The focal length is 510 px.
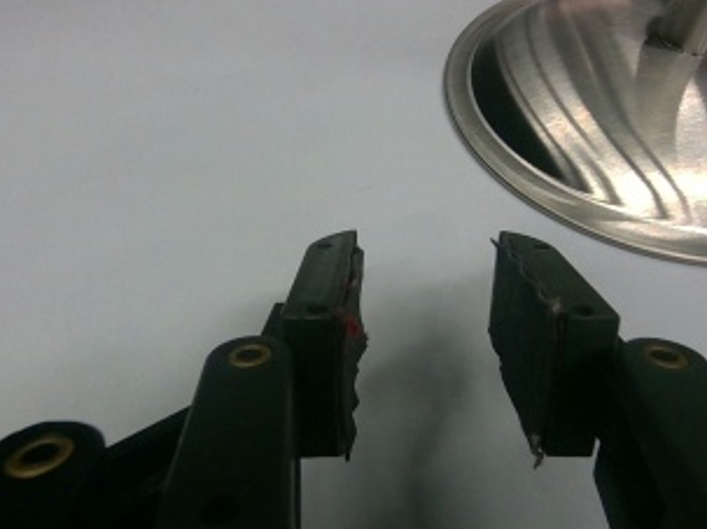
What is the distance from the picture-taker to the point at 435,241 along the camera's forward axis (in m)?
0.13

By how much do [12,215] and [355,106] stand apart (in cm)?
10.9

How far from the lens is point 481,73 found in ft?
0.55

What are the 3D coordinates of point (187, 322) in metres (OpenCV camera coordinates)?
(-0.040, 0.014, 0.126)

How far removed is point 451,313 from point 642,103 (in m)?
0.09

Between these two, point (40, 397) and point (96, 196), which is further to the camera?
point (96, 196)

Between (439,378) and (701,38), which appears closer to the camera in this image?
(439,378)

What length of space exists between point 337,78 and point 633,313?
0.12m

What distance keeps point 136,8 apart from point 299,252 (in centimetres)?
15.6

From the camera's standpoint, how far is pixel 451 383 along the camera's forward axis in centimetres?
11.1

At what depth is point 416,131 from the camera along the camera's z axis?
16.0 cm

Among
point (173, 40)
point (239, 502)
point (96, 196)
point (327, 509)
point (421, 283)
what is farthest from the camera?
point (173, 40)

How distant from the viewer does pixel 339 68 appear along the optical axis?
0.18 metres

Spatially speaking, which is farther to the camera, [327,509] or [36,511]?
[327,509]

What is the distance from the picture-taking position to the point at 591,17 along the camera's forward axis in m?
0.18

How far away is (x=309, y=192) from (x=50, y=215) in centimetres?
7.6

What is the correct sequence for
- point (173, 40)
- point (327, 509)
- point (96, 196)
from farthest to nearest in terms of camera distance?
point (173, 40) > point (96, 196) > point (327, 509)

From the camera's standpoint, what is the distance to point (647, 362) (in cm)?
6.1

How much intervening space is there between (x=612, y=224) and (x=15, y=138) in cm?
18.8

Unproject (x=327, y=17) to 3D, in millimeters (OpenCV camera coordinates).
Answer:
(-10, -100, 203)

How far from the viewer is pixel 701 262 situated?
0.12 metres

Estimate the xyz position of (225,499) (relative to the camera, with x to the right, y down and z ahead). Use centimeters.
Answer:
(-1.1, 2.1, 4.6)

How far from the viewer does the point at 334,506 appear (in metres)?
0.10
